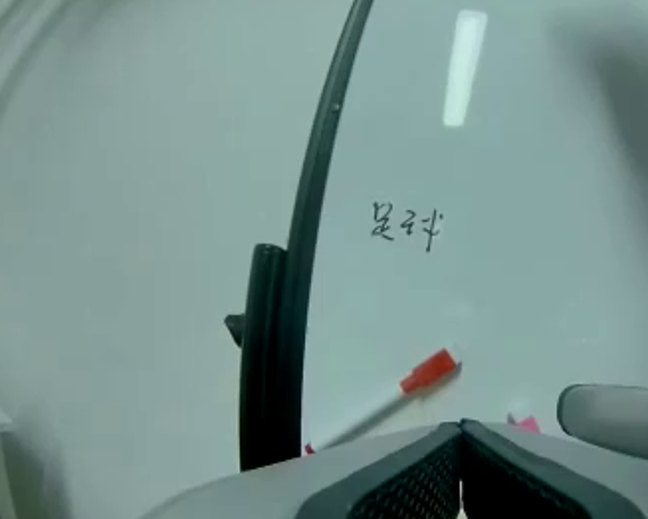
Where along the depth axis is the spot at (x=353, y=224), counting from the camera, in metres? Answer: 0.206 metres
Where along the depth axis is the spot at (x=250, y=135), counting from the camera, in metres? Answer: 0.253 metres
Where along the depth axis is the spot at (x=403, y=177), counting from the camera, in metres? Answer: 0.203 metres
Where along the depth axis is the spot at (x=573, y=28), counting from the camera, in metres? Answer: 0.190 metres
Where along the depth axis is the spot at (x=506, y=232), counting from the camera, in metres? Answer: 0.173 metres
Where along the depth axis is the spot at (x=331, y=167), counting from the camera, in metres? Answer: 0.220 metres
